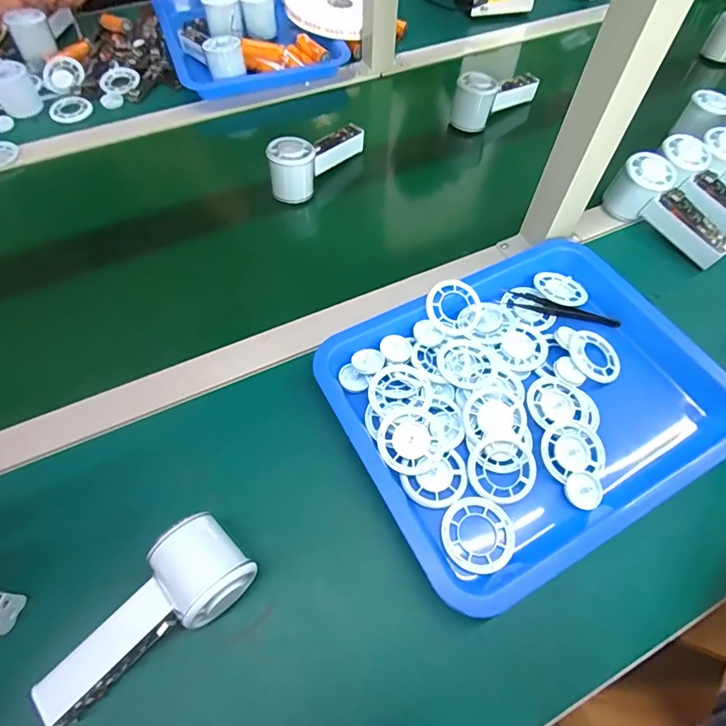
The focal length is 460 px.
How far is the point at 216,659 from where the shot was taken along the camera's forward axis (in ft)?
1.105

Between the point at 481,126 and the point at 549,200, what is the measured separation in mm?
251

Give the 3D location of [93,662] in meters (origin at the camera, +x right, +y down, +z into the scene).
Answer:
(-0.179, 0.199, 0.302)

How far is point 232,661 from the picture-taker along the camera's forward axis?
33.8cm

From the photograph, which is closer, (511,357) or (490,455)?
(490,455)

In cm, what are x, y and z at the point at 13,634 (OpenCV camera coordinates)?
(-26.0, 20.3, 34.1)

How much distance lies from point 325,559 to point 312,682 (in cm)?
8.4

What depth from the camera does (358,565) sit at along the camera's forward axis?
37.1 cm

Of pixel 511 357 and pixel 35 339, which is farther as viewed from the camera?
pixel 35 339

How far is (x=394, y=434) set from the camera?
15.70 inches

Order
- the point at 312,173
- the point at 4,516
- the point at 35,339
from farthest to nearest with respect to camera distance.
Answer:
the point at 35,339 > the point at 312,173 > the point at 4,516

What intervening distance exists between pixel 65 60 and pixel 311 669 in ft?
2.894

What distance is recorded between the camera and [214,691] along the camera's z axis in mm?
328

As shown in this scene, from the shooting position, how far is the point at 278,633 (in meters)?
0.350

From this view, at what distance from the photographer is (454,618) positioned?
0.346 metres

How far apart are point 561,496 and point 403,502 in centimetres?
13.5

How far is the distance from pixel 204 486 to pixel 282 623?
0.125 meters

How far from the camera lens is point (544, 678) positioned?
0.322 m

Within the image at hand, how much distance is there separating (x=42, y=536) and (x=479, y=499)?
0.363 m

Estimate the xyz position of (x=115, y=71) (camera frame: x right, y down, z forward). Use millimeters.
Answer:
(-383, -450, 710)

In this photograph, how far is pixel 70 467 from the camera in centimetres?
40.1

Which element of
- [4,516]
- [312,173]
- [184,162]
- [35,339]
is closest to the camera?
[4,516]
